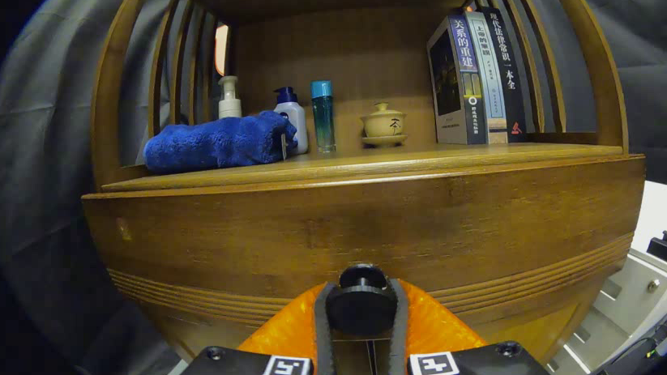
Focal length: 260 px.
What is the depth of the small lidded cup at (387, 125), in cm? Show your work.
Actual size ≈ 7.5 cm
Opposite edges: (363, 125), (404, 125)
Size in pixels = 404 - 363 = 41 px
Depth = focal length · actual size / size in pixels = 260 · 7.5 / 41 = 47.6 cm
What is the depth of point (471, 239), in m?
0.15
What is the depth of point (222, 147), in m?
0.25
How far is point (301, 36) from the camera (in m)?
0.50
